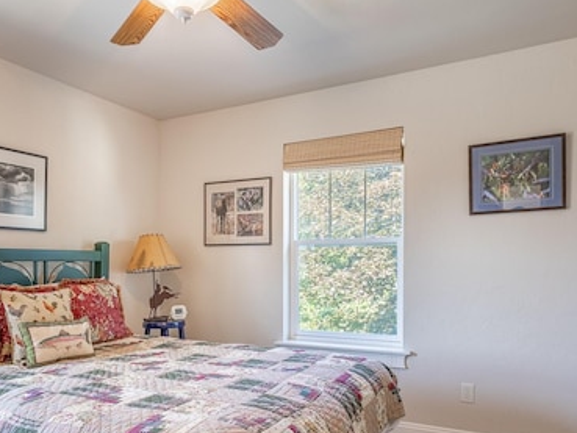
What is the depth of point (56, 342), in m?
2.396
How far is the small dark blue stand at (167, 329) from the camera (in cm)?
368.6
